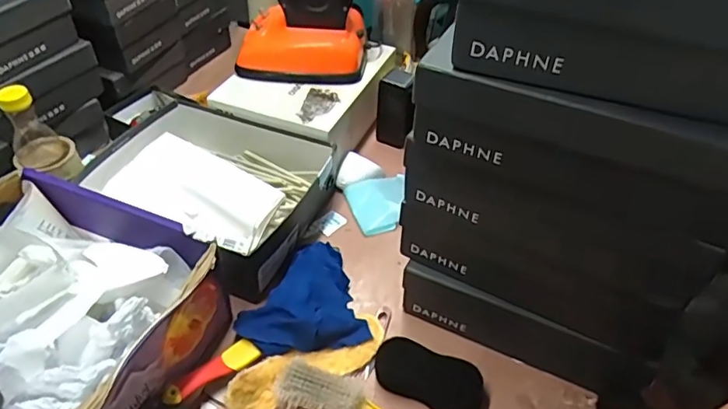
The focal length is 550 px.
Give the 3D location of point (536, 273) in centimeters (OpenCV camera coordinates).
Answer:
(18.0, 7.2, 57.0)

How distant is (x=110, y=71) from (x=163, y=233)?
17.73 inches

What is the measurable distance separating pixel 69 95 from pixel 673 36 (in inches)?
32.85

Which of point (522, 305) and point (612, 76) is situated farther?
point (522, 305)

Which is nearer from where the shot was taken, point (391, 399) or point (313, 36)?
point (391, 399)

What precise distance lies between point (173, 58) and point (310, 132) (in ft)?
1.317

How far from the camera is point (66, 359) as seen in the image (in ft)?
1.874

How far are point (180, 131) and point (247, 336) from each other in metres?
0.398

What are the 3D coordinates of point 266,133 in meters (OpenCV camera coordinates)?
(-0.155, -0.113, 0.863)

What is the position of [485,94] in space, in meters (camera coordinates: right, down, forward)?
(0.100, -0.091, 0.449)

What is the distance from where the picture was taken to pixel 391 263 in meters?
0.797

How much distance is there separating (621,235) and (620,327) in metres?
0.127

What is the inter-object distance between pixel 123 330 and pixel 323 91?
498 mm

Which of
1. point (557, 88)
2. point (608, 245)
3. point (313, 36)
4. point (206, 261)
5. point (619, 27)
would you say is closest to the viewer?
point (619, 27)

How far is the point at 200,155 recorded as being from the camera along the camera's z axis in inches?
33.10

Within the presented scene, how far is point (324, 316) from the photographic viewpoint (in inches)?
26.35

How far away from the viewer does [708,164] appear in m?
0.405

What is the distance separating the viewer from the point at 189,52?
3.578ft

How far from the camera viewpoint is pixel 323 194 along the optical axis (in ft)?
2.787

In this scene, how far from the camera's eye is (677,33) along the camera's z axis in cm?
37.2

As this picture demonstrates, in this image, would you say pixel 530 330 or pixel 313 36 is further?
pixel 313 36

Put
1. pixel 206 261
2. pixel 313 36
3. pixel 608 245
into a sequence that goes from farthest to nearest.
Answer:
pixel 313 36 → pixel 206 261 → pixel 608 245

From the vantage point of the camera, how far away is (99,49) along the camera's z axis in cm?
92.0
